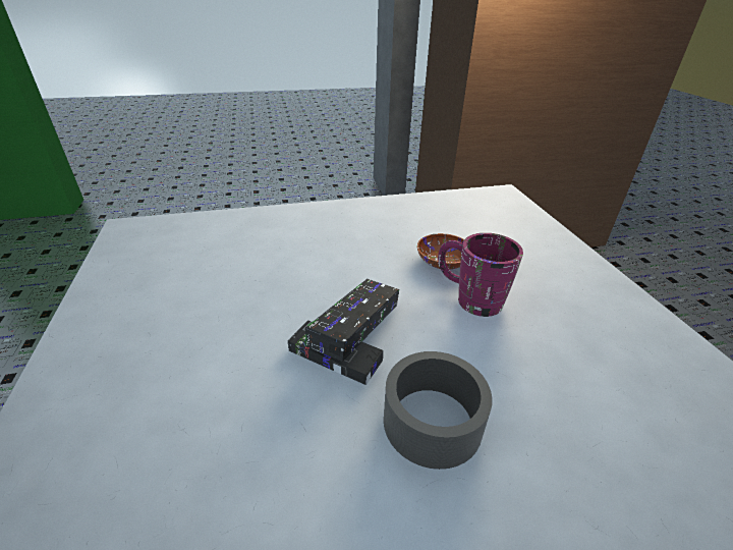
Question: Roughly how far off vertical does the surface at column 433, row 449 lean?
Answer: about 0°

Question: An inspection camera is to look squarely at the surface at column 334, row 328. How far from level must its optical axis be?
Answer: about 80°

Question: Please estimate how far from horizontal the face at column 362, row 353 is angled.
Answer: about 0°

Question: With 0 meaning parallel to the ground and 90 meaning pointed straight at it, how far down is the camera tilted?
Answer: about 36°

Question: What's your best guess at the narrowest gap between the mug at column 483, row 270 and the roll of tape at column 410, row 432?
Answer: about 123 mm

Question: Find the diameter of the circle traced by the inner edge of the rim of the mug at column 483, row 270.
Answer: about 63 mm

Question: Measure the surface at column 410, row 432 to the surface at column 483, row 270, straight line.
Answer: about 219 mm

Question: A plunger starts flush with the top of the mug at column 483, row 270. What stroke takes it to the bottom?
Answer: about 84 mm

